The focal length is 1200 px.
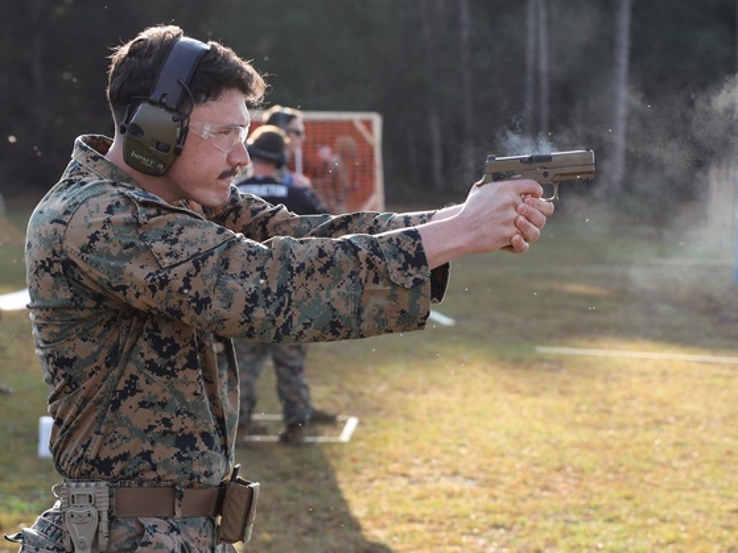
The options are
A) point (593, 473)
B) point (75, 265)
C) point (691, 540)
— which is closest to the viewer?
point (75, 265)

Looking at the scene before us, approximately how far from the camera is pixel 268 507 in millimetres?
6852

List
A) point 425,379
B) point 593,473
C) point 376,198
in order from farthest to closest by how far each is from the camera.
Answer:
point 376,198 → point 425,379 → point 593,473

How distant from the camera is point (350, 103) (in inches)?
1216

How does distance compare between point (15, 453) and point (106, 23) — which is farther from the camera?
point (106, 23)

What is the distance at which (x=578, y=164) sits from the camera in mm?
2742

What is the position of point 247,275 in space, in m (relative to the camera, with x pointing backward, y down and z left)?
(-2.39, 0.00, 0.24)

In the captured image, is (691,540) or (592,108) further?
(592,108)

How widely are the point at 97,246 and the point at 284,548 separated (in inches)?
156

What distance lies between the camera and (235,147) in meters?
2.65

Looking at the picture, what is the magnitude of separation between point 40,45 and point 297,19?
10.9 m

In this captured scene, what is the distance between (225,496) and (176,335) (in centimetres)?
39

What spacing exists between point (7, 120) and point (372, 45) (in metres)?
11.8

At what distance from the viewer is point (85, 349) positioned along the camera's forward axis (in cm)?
258

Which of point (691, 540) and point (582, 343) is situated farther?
point (582, 343)

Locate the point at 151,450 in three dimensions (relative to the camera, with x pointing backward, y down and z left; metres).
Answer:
(-2.59, 0.37, 0.46)

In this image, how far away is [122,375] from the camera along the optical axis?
2.57 metres

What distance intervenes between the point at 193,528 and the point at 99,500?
0.71 feet

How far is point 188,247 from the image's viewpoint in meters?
2.41

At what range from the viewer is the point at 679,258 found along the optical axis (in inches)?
905

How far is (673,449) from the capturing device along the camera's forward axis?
26.6 feet

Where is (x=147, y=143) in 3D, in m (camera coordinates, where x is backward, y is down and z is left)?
(-2.54, -0.28, 0.46)

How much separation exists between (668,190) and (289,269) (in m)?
27.9
